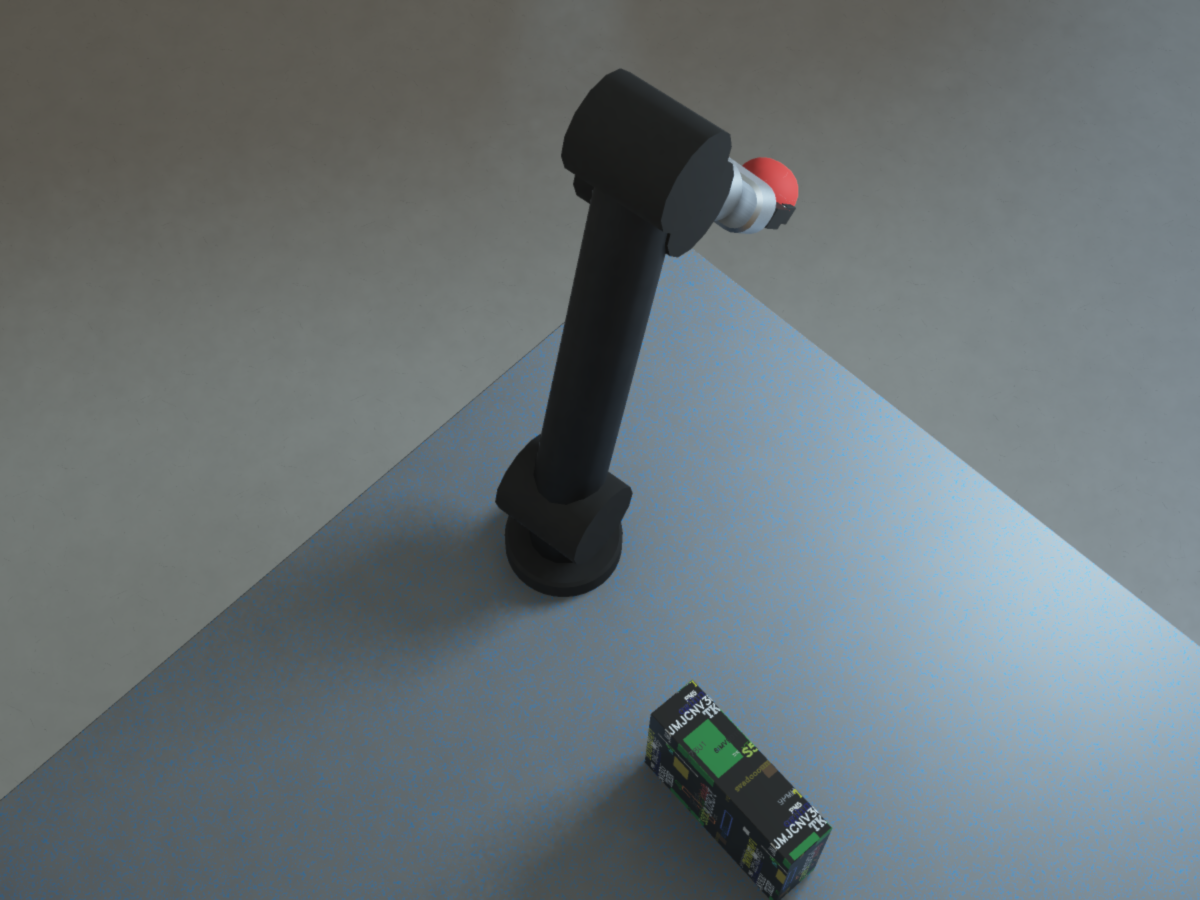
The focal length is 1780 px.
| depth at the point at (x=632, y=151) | 1.59 m |
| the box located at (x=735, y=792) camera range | 1.85 m |
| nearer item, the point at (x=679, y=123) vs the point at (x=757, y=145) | the point at (x=679, y=123) |
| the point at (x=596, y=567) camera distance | 2.10 m |
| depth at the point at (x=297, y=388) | 3.32 m |
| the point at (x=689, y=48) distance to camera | 3.74 m |
